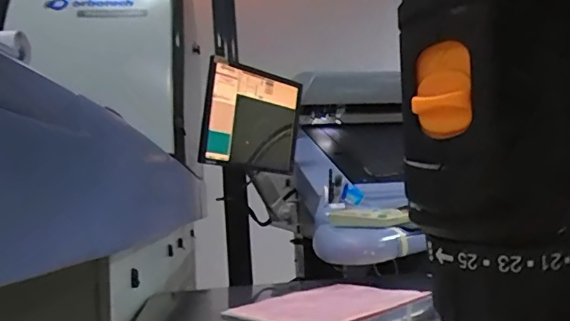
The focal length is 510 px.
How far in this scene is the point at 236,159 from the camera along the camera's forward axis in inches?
58.24

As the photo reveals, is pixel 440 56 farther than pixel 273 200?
No

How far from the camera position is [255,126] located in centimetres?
154.4

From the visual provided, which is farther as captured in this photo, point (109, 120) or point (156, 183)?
point (156, 183)

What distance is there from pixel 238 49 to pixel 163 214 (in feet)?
4.169

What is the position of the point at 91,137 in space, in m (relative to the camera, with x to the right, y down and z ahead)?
(-0.326, -0.039, 0.854)

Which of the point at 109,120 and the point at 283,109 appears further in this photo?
the point at 283,109

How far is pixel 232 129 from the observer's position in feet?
4.819

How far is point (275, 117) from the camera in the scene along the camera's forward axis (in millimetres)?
1608

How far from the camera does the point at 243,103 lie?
1.510 metres

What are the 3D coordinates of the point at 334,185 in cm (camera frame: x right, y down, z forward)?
(13.2, 6.7, 135.2)

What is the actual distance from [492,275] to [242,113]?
1393mm

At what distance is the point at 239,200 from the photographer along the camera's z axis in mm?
2070

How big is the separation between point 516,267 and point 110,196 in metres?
1.000

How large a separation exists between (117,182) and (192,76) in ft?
3.577

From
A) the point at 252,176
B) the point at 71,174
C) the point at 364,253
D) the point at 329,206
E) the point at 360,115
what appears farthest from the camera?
the point at 360,115

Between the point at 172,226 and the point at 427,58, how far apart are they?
1.341 meters

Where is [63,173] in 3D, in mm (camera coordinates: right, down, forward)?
(-355, 21, 812)

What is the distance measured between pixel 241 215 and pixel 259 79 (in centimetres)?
84.9

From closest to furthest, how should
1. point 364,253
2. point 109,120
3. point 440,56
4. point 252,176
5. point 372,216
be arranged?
point 440,56
point 109,120
point 364,253
point 372,216
point 252,176

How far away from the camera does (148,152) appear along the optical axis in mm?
1198

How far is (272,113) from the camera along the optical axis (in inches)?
63.00

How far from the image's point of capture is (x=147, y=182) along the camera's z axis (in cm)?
120.5
